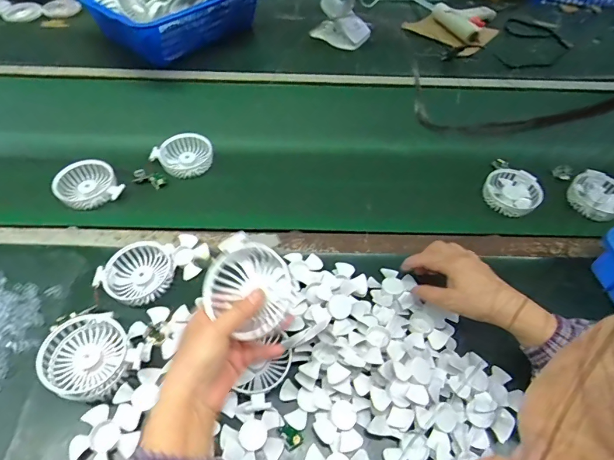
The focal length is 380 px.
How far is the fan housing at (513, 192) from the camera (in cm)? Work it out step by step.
Edges: (481, 192), (543, 192)
True size ≈ 10.6 cm
Size in pixels = 543 - 481 = 62 px
Distance from the camera = focal length × true size / size in pixels = 380 × 10.6 / 62 = 65.0 cm
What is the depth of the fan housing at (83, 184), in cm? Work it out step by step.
Edges: (51, 186), (125, 186)
True size ≈ 12.1 cm
Size in pixels = 125 - 51 = 74 px
Distance from the camera = focal length × true size / size in pixels = 380 × 12.1 / 74 = 62.1 cm
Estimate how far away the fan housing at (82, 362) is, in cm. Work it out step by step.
Edges: (35, 362), (127, 362)
True size ≈ 10.9 cm
Size in pixels = 127 - 35 = 92 px
Distance from the camera = focal length × true size / size in pixels = 380 × 10.9 / 92 = 45.0 cm
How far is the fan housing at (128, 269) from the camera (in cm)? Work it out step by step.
Edges: (94, 276), (174, 276)
True size ≈ 11.1 cm
Size in pixels = 174 - 94 = 80 px
Distance from the camera = focal length × true size / size in pixels = 380 × 11.1 / 80 = 52.7 cm
